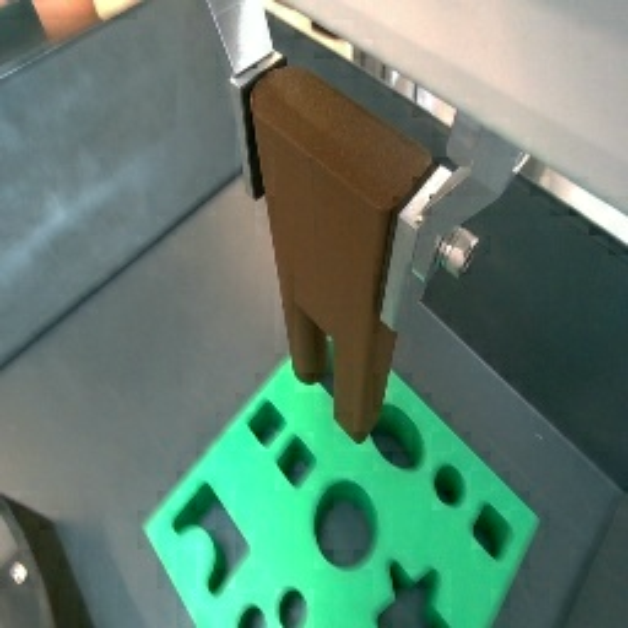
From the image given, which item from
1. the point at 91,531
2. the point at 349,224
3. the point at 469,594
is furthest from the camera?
the point at 91,531

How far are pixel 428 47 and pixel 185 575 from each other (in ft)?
1.082

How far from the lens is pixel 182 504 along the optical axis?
33.2cm

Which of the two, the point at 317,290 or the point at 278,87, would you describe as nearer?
the point at 278,87

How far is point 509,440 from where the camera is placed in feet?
1.289

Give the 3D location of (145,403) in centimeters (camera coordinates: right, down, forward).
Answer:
(-18.2, 7.6, 43.2)

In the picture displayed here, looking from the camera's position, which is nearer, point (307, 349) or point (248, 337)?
point (307, 349)

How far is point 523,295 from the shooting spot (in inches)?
14.31

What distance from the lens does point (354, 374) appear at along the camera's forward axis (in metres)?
0.179

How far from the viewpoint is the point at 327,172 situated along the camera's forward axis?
11.7 centimetres

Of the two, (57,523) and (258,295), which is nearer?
(57,523)

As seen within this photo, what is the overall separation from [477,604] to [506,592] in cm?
6.9

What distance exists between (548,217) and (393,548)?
0.241 meters

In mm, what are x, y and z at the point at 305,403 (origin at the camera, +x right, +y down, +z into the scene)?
(-1, 64, 367)

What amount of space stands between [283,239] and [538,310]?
30.2 cm

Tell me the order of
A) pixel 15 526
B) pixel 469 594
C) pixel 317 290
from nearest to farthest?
1. pixel 317 290
2. pixel 469 594
3. pixel 15 526

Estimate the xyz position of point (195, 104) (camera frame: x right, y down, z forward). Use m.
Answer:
(-0.156, -0.220, 0.532)

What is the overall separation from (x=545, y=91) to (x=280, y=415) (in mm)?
328

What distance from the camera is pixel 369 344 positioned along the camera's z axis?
0.157m

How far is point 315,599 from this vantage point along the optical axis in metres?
0.296

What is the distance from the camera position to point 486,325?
0.411m

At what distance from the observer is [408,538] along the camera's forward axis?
31.1cm

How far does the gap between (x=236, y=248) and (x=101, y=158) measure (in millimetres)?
185
